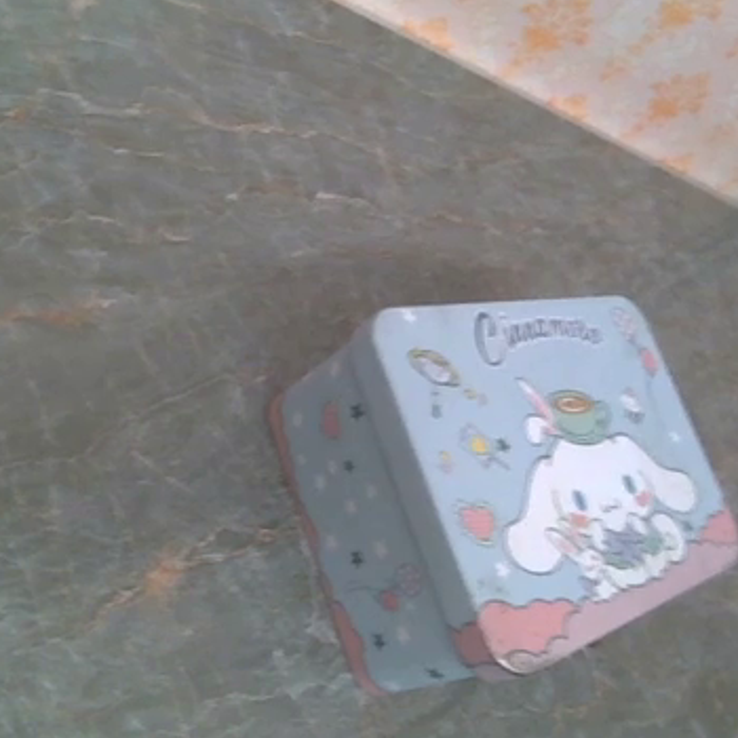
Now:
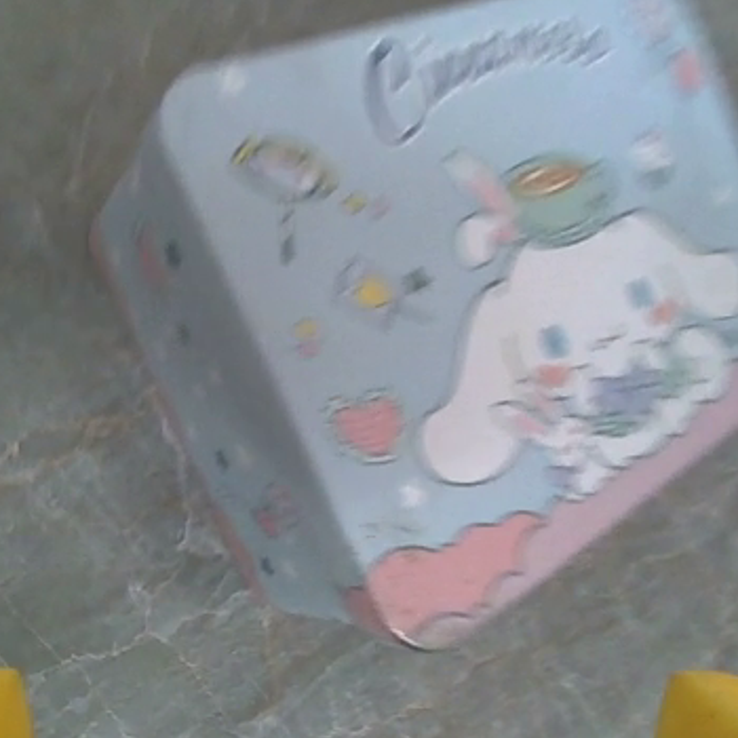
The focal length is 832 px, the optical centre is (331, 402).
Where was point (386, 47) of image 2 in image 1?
[485, 314]
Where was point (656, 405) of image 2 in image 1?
[643, 556]
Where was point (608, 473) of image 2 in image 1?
[615, 590]
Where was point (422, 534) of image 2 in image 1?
[508, 596]
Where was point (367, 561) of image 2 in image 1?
[478, 604]
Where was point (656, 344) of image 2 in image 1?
[641, 518]
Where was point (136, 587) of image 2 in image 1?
[278, 652]
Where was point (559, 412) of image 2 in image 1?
[585, 544]
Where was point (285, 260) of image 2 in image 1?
[434, 416]
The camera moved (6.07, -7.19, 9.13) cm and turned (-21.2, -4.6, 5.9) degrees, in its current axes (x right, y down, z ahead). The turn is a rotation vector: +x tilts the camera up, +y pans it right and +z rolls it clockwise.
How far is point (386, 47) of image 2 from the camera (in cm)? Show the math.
Match in image 1: (485, 314)
Lens distortion: small
With the camera's turn undone = (485, 314) rotated by (21.2, 4.6, -5.9) degrees = (551, -54)
Shift in x = 551 - 386 = 165 px
Pixels from centre = 551 - 331 = 220 px
Depth = (focal length * move right - pixels from centre * move ahead) / shift = (832 * 6.07 - 220 * 9.13) / 165 = (5050.24 - 2008.6) / 165 = 3041.64 / 165 = 18.4 cm
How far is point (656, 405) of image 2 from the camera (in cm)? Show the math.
Match in image 1: (643, 556)
Lens distortion: small
With the camera's turn undone = (643, 556) rotated by (21.2, 4.6, -5.9) degrees = (724, 207)
Shift in y = 207 - 405 = -198 px
Pixels from centre = 207 - 402 = -195 px
Depth = (focal length * move down - pixels from centre * move ahead) / shift = (832 * (-7.19) - (-195) * 9.13) / (-198) = (-5982.08 - (-1780.35)) / (-198) = -4201.73 / (-198) = 21.2 cm
